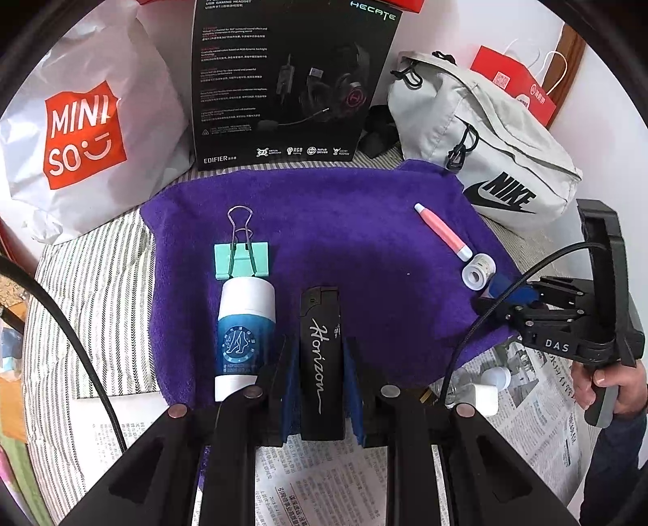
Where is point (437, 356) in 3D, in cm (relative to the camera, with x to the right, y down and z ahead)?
(9.5, 6.1, 17.9)

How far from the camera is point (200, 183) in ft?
0.632

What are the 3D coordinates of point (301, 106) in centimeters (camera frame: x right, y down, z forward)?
(-2.1, -19.6, 22.9)

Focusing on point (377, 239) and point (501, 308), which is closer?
point (501, 308)

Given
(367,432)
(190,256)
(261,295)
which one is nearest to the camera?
(367,432)

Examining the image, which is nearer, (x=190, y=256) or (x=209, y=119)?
(x=190, y=256)

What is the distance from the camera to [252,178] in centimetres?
20.9

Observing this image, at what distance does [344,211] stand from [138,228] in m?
0.215

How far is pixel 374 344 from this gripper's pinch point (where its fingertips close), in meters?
0.063

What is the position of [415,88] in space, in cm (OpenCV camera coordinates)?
(13.0, -26.3, 24.5)

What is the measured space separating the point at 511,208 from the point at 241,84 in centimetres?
39.3

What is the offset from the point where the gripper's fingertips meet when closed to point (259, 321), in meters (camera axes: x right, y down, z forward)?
(-0.034, -0.012, 0.006)

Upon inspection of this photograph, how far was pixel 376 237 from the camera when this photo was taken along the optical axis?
237 millimetres

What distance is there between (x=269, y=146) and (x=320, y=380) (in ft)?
0.873

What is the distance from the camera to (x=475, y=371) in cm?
18.2

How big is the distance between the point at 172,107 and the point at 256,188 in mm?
128

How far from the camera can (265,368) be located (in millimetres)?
96

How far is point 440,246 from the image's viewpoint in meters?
0.250

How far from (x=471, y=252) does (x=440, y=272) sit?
54 millimetres

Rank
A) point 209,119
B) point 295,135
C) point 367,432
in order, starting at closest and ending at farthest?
point 367,432 → point 209,119 → point 295,135

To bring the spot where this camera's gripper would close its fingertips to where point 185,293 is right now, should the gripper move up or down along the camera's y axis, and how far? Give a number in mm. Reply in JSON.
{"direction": "up", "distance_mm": 26}

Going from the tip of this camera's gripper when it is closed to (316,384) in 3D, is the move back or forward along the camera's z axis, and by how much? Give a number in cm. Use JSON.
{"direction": "back", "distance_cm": 2.2}

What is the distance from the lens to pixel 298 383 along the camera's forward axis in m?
0.108

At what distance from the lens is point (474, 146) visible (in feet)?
0.760

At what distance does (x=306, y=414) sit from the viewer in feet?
0.338

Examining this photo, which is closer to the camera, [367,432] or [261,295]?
[367,432]
